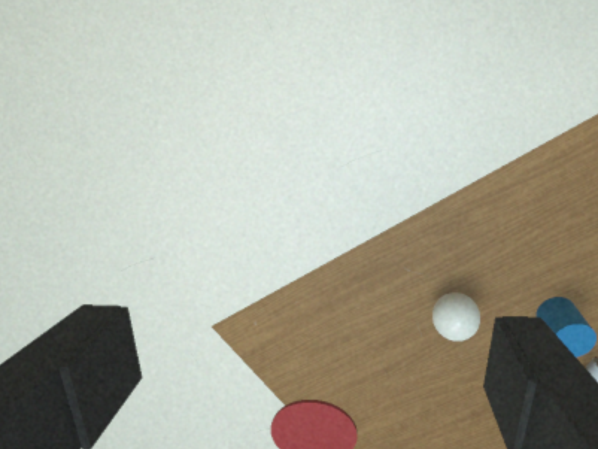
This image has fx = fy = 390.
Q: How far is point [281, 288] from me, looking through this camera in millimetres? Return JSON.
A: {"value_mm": 364}
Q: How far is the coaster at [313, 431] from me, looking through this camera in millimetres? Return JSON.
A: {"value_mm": 428}
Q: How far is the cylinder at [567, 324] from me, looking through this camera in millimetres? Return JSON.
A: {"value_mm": 284}
